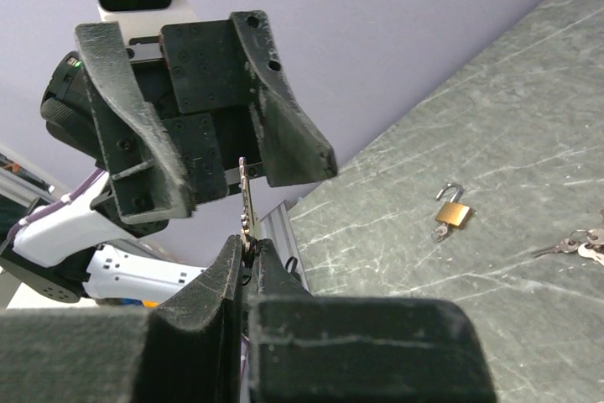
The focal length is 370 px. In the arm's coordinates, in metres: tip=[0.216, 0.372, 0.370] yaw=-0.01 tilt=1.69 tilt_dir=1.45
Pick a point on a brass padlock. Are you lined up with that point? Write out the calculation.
Brass padlock: at (453, 214)
Where the gripper would land if lowered straight down: (254, 245)
Offset right in the picture: about 0.038 m
Offset up in the picture: about 0.259 m
Picture right, in the arm's axes = (cos(yaw), sin(yaw)) = (cos(-0.01), sin(-0.01)) = (1.000, -0.010)
Picture up, in the arm's axes = (-sin(yaw), cos(yaw)) = (0.010, 1.000)
Move = offset right * picture right + offset up * picture up = 0.038 * (1.000, -0.010) + 0.259 * (0.010, 1.000) = (0.041, 0.259) m
New position = tip + move = (0.216, 0.372) + (0.041, 0.259) = (0.257, 0.631) m
Distance to move = sqrt(0.041^2 + 0.259^2) = 0.262 m
Lined up (within 0.02 m)? 0.262 >= 0.02, so no
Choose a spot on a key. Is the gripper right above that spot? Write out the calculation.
Key: at (566, 247)
Where the gripper would land if lowered straight down: (254, 245)
Offset right in the picture: about 0.119 m
Offset up in the picture: about 0.158 m
Picture right, in the arm's axes = (cos(yaw), sin(yaw)) = (cos(-0.01), sin(-0.01)) = (1.000, -0.010)
Picture up, in the arm's axes = (-sin(yaw), cos(yaw)) = (0.010, 1.000)
Move = offset right * picture right + offset up * picture up = 0.119 * (1.000, -0.010) + 0.158 * (0.010, 1.000) = (0.121, 0.157) m
New position = tip + move = (0.216, 0.372) + (0.121, 0.157) = (0.337, 0.529) m
Distance to move = sqrt(0.121^2 + 0.157^2) = 0.198 m
Lined up (within 0.02 m)? 0.198 >= 0.02, so no
